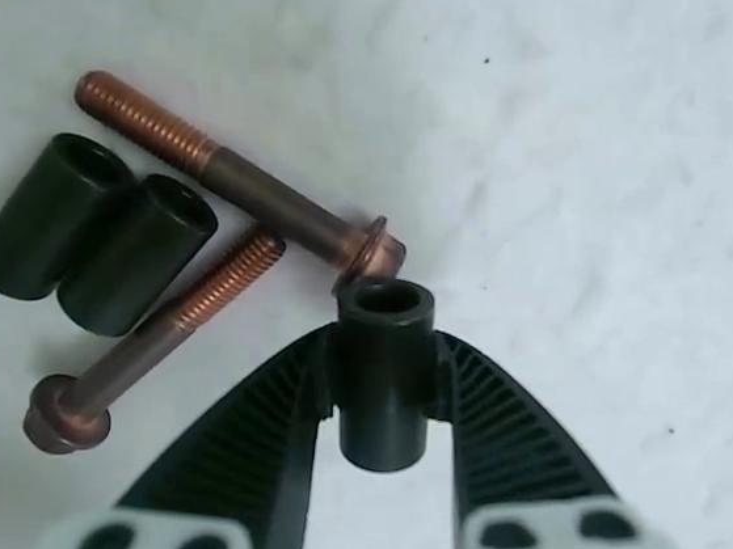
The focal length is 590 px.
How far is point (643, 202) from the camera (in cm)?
13.6
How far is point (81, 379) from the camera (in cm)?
13.8
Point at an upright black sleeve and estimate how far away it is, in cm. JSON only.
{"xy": [386, 380], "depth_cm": 11.5}
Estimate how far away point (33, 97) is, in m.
0.125
